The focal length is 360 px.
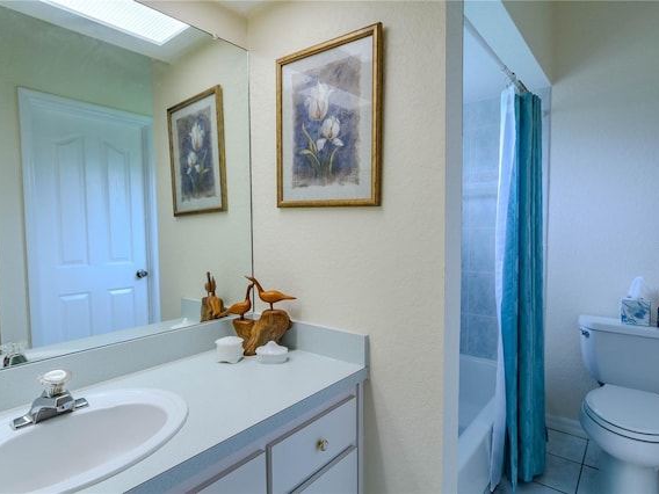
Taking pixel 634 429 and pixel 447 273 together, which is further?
pixel 634 429

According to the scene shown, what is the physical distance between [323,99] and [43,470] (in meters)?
1.31

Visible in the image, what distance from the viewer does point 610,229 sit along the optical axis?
205 cm

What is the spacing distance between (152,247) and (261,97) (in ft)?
2.41

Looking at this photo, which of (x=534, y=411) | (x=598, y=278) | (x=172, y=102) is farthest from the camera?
(x=598, y=278)

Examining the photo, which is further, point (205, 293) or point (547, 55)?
point (547, 55)

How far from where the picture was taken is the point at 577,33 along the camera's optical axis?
2.13 m

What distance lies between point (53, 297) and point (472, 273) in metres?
2.24

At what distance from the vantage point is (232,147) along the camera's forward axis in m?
1.54

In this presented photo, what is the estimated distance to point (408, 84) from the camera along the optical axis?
3.59 ft

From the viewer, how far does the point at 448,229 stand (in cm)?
106

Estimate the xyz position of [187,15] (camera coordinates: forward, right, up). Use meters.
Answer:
(1.33, -0.52, 0.85)

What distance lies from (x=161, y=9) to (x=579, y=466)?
285cm

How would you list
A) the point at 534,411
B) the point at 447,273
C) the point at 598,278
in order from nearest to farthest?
the point at 447,273 < the point at 534,411 < the point at 598,278

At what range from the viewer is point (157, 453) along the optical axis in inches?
29.3

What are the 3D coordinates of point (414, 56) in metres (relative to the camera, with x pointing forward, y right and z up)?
(1.08, 0.25, 0.57)

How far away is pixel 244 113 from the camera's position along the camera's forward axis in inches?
60.5

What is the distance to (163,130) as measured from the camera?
53.6 inches

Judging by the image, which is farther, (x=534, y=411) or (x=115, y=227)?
(x=534, y=411)

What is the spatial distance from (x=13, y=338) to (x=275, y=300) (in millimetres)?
764

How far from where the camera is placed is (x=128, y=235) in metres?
1.25

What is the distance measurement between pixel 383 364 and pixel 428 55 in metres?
0.96

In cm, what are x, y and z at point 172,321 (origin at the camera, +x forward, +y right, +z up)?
(136, -59, -28)
